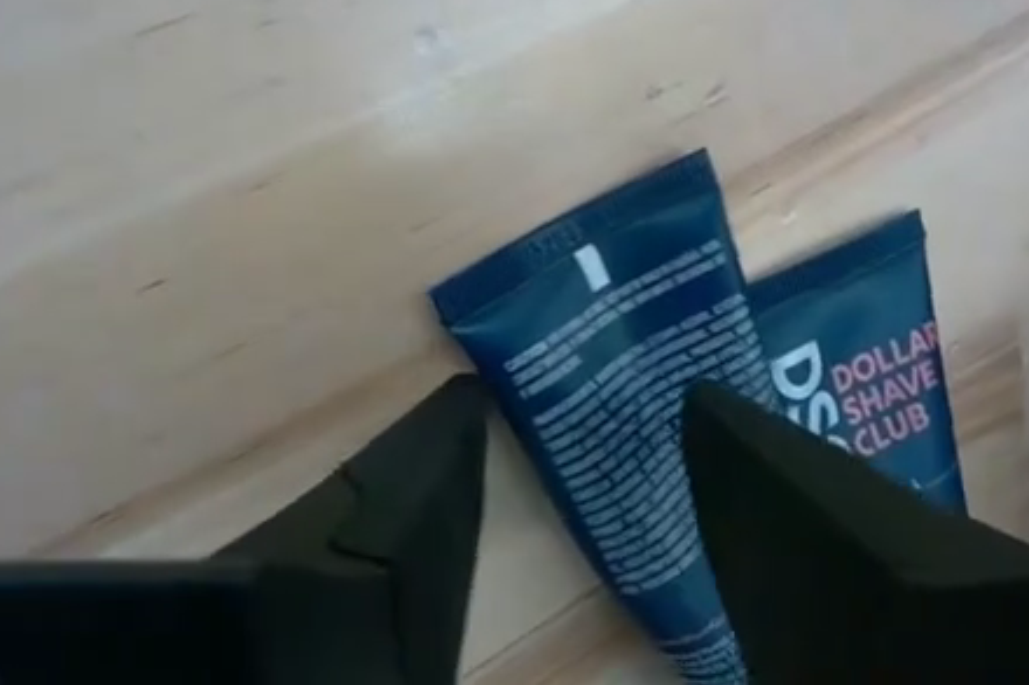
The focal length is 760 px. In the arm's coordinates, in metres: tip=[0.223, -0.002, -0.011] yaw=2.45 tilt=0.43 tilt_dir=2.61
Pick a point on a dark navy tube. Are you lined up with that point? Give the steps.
Dark navy tube: at (845, 312)
Where the gripper would land: (586, 406)
Gap right in the image ≈ 0.032 m
Gap up in the image ≈ 0.015 m
Image right, in the arm's axes = (cos(yaw), sin(yaw)) = (cos(2.45), sin(2.45)) = (-0.770, 0.638)
Image up, in the arm's axes = (-sin(yaw), cos(yaw)) = (-0.638, -0.770)
Move = gap right × image right + gap up × image up = 0.032 × (-0.770, 0.638) + 0.015 × (-0.638, -0.770) = (-0.034, 0.009) m
New position = tip + move = (0.223, -0.002) + (-0.034, 0.009) = (0.189, 0.007) m
Distance to move = √((-0.034)² + 0.009²) = 0.035 m
Lined up (within 0.02 m)? 0.035 ≥ 0.02, so no
